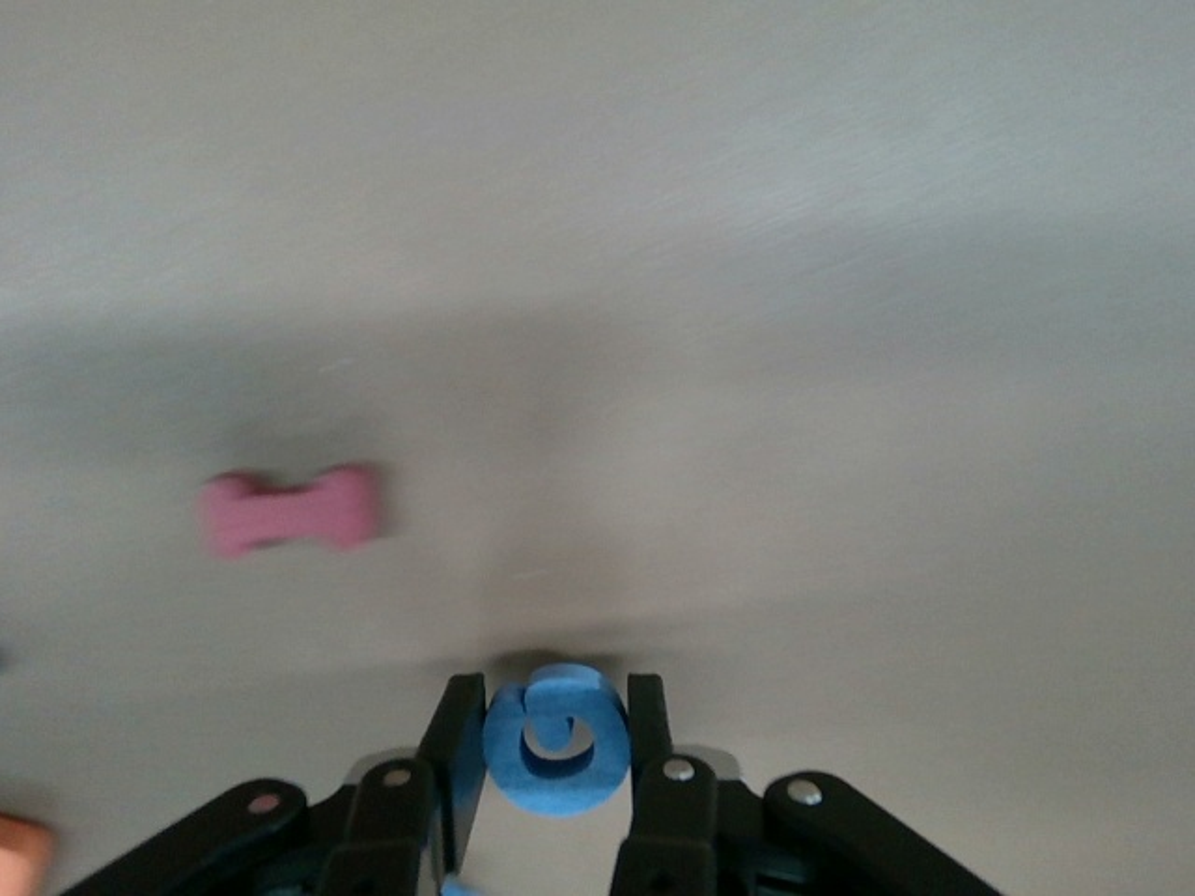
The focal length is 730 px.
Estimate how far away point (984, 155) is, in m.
0.150
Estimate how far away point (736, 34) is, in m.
0.141
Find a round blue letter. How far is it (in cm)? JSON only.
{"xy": [549, 743], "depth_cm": 14.9}
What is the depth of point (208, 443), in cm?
15.0
